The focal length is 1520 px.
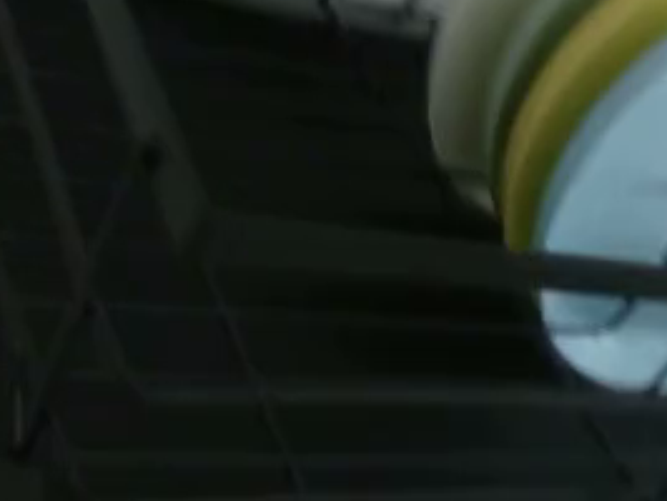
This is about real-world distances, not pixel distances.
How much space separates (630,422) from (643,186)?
87mm

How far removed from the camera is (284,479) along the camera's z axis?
430 millimetres

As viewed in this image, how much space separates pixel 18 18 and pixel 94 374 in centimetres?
15.8

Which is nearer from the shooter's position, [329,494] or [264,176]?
[329,494]

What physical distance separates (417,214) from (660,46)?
0.137 meters

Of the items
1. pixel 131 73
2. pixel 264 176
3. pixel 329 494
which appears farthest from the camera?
pixel 264 176

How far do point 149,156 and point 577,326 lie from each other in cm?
22.7

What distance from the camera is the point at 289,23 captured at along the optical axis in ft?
2.050

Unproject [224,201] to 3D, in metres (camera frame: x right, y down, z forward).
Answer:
(-0.037, -0.017, 0.517)

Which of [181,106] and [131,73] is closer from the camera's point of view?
[131,73]

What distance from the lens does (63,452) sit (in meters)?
0.367

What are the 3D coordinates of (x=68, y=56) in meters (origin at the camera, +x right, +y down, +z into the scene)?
(-0.091, -0.067, 0.524)

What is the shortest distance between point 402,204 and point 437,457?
130 mm

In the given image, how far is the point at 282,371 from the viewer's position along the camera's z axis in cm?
46.7

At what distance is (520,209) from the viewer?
50.3cm

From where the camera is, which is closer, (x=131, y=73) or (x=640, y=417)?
(x=131, y=73)

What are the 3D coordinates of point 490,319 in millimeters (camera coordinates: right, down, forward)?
(55, 24, 541)

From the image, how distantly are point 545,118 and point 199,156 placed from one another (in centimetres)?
12.2

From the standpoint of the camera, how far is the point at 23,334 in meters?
0.374

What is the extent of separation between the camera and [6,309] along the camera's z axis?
37.8 cm

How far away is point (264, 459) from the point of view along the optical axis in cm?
43.1

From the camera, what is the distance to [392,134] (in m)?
0.606

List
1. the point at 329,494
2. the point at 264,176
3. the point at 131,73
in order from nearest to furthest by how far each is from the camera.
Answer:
the point at 131,73 → the point at 329,494 → the point at 264,176
